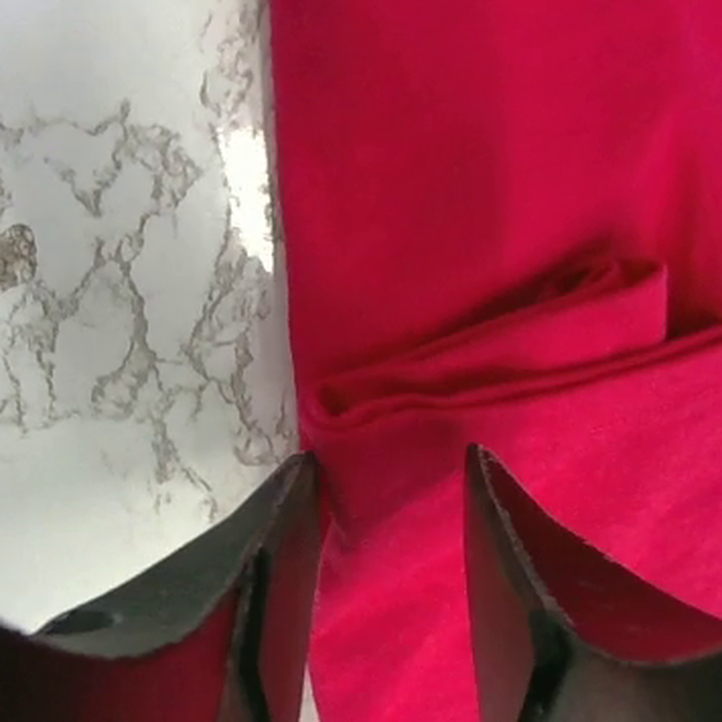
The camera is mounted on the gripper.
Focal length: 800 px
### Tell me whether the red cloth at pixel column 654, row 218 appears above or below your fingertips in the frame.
Above.

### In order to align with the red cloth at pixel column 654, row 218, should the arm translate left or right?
Right.

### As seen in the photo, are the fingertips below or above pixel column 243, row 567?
Above.

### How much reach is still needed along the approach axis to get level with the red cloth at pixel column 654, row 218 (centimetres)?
5.2 centimetres.

